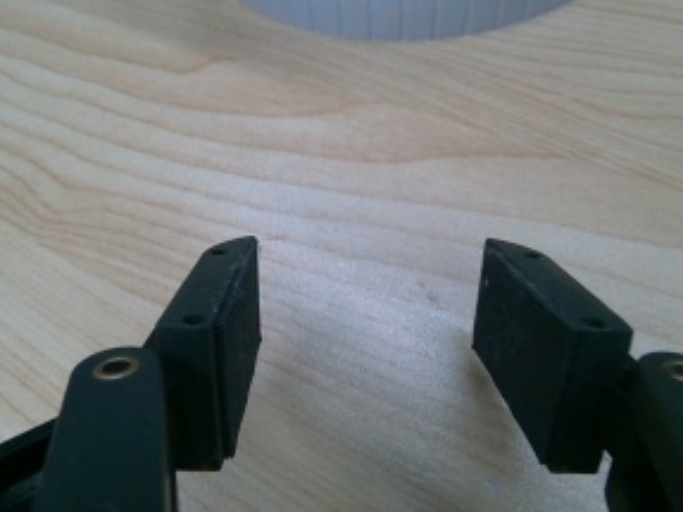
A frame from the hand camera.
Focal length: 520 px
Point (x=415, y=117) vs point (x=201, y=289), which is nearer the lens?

point (x=201, y=289)

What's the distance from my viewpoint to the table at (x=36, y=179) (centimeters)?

15.1

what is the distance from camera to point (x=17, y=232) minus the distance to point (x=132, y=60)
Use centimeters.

-3.5

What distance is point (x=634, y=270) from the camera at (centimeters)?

12.1

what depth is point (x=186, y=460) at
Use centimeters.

7.5

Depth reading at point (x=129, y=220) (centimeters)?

14.0

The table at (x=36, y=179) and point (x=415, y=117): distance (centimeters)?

11.3

